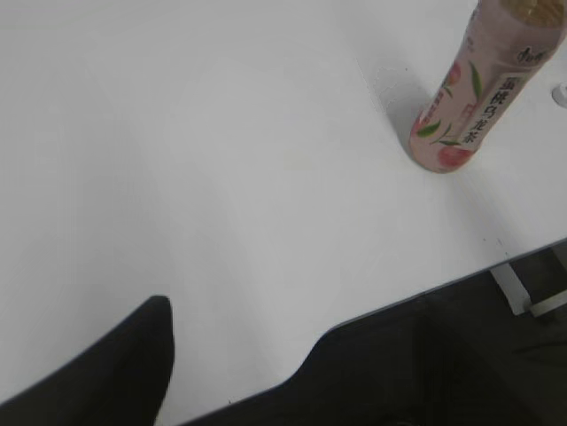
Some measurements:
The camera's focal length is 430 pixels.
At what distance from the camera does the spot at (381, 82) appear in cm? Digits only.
47.4

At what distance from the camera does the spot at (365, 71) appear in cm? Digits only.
48.1

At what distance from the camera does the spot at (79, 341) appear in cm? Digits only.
32.5

